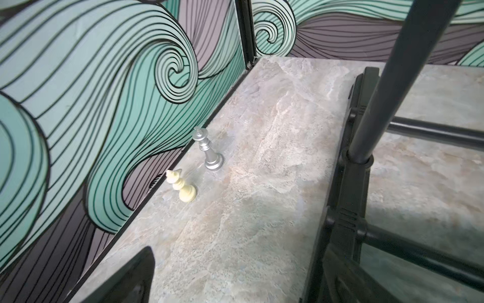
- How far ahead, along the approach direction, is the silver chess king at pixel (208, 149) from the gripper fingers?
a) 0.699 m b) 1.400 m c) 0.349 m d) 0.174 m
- d
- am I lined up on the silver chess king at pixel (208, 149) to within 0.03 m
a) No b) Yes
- a
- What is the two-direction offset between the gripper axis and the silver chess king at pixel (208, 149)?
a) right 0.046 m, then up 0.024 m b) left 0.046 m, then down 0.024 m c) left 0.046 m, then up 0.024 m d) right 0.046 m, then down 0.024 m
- b
